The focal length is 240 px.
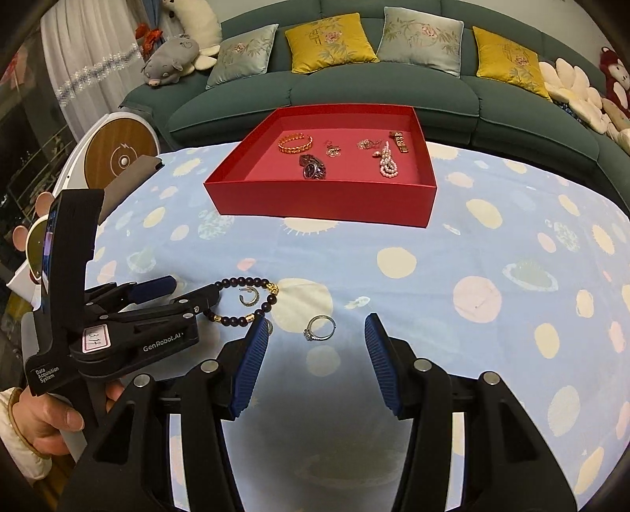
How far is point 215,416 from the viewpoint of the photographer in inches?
2.19

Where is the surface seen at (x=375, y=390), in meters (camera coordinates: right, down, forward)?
(0.040, 0.091, 0.142)

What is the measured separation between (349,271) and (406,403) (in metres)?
0.14

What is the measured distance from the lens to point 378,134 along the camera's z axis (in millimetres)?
355

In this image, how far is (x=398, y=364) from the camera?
7.8 centimetres

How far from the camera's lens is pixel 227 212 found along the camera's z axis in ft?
0.90

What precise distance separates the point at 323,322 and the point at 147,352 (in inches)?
4.97

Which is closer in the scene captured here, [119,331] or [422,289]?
[119,331]

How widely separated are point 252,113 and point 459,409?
104.1 cm

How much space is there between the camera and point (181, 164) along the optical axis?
422 mm

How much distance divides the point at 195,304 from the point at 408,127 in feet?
1.30

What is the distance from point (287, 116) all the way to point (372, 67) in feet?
2.38

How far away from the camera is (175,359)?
17.2 centimetres

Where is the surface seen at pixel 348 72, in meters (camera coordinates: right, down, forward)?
(0.132, -0.732, 0.763)

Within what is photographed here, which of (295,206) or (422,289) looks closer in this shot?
(422,289)

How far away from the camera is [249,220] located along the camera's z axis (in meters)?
0.27

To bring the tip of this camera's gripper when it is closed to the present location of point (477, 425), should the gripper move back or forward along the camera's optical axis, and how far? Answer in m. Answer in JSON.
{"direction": "back", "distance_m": 0.080}

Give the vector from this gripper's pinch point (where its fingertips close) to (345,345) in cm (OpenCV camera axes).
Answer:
(2.1, 2.9, 3.6)

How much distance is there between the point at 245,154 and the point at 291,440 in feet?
1.10

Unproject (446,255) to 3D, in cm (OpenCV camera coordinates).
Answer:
(12.0, 0.0, 19.8)

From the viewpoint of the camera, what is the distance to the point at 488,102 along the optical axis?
0.56m

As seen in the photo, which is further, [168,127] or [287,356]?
[168,127]

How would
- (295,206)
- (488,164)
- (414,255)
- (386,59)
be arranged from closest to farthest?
1. (414,255)
2. (295,206)
3. (488,164)
4. (386,59)

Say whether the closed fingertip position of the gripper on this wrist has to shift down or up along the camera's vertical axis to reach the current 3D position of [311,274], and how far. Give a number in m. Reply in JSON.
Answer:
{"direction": "up", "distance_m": 0.020}

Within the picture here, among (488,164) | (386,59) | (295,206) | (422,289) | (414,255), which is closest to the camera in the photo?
(422,289)

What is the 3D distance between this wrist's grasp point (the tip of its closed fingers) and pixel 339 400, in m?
0.06

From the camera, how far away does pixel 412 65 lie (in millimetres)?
785
